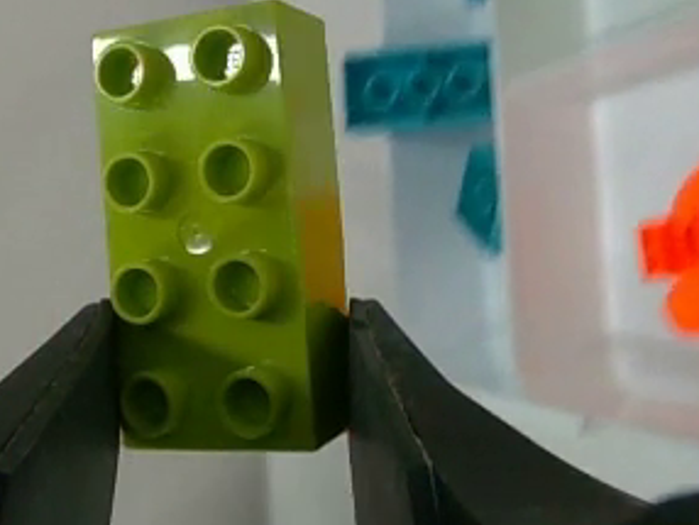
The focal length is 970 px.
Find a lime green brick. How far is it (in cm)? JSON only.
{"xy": [216, 228], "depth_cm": 13.4}
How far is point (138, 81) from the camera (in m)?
0.14
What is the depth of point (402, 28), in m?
0.40
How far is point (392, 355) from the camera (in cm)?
11.7
